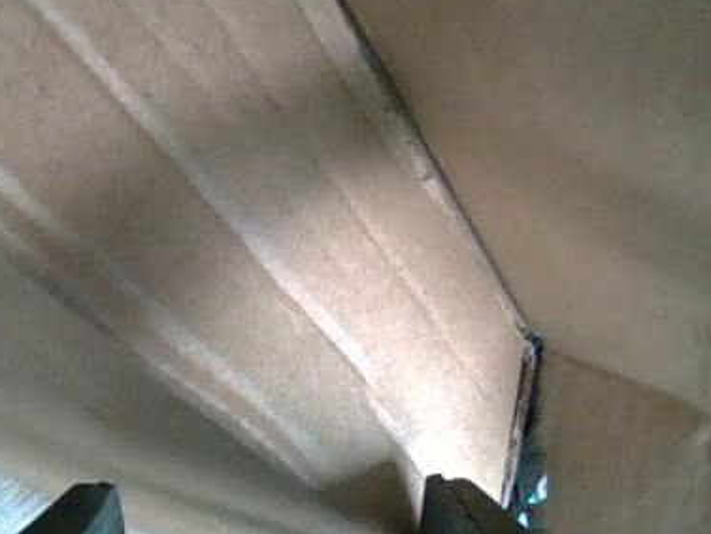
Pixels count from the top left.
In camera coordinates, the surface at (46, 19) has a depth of 2.2in.
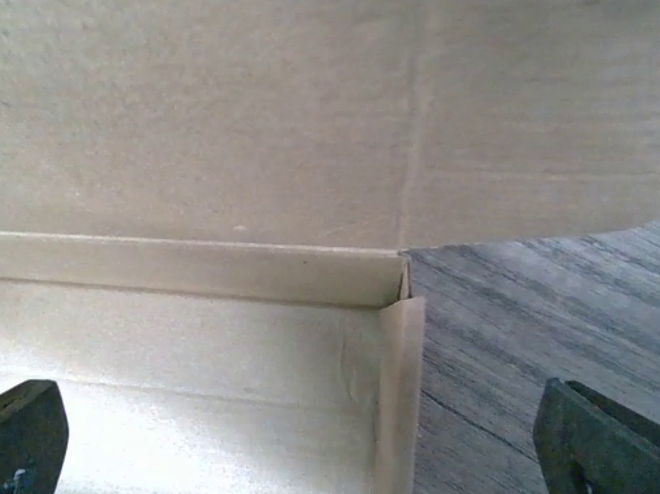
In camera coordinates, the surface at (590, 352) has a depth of 6.5in.
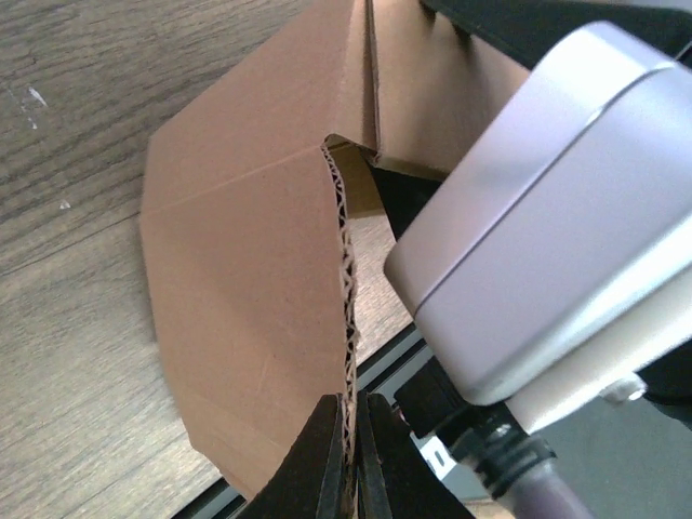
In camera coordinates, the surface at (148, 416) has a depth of 10.5in.
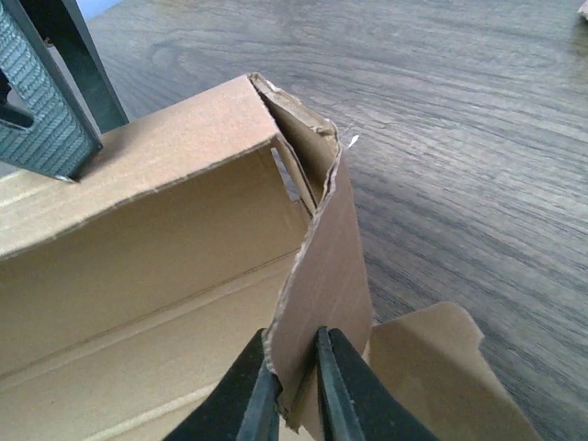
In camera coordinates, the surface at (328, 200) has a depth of 3.4in.
